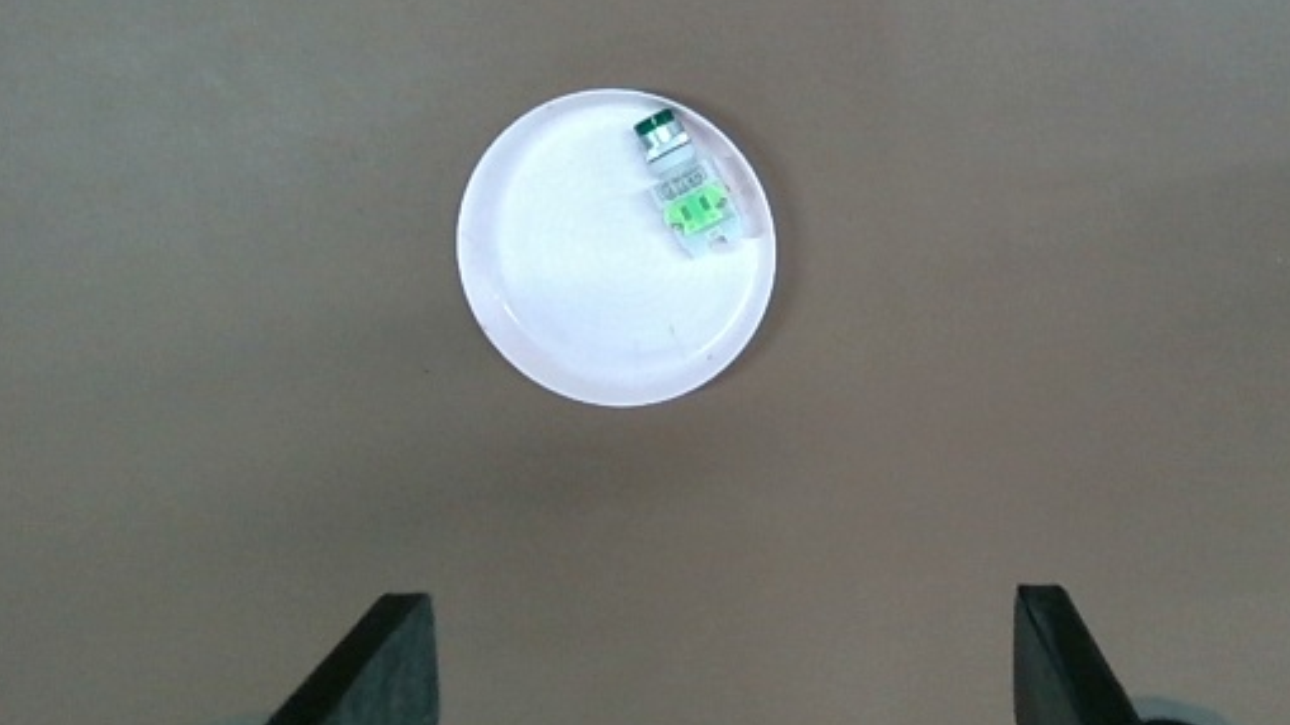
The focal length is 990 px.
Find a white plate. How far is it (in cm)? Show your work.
Location: (586, 292)
Opposite edges: (459, 247), (774, 247)
Span in pixels = 774 - 459 = 315 px
Actual span ~ 18.3 cm
Depth = focal length * actual span / span in pixels = 990 * 18.3 / 315 = 57.5 cm
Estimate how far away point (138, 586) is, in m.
0.628
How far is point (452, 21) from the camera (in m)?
0.564
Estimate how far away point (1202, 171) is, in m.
0.559
